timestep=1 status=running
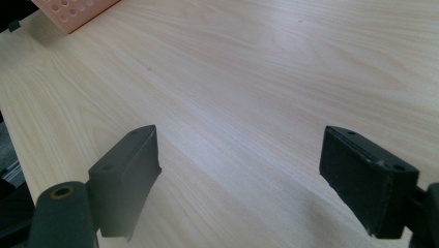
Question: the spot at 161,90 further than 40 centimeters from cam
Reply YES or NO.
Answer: NO

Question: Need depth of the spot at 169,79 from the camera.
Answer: Maybe 22.4 centimeters.

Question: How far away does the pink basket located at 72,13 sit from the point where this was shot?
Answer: 33.8 centimeters, roughly.

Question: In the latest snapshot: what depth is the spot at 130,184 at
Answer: 7.2 centimeters.

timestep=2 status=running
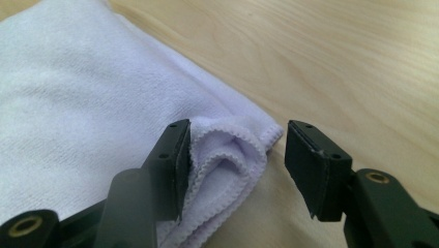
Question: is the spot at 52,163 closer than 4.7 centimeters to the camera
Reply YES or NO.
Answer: NO

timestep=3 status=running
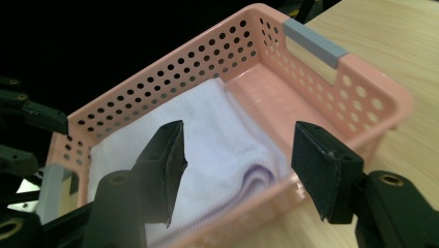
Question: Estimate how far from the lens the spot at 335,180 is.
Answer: Its depth is about 7.0 centimeters.

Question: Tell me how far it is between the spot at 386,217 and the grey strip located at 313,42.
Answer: I'd say 17.7 centimeters.

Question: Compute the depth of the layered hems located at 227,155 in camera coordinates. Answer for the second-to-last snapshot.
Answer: It's roughly 8.9 centimeters from the lens.

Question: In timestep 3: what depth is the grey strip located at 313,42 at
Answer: Roughly 19.8 centimeters from the viewpoint.

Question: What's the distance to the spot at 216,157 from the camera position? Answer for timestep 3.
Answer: That's 22.1 centimeters.

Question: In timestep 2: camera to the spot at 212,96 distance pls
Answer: Roughly 11.5 centimeters.

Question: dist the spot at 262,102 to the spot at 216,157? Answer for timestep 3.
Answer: Approximately 10.5 centimeters.

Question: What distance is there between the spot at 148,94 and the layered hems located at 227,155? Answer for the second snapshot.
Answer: Around 5.2 centimeters, point to point.

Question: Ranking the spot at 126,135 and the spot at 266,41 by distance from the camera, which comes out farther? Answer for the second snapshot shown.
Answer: The spot at 266,41, by depth.

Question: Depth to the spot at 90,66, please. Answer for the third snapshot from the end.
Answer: It's roughly 27.7 centimeters from the lens.

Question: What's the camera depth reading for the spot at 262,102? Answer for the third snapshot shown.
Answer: 28.5 centimeters from the camera.

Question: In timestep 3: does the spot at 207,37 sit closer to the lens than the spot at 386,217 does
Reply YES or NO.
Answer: NO

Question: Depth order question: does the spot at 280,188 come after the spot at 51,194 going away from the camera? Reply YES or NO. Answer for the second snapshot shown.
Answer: YES

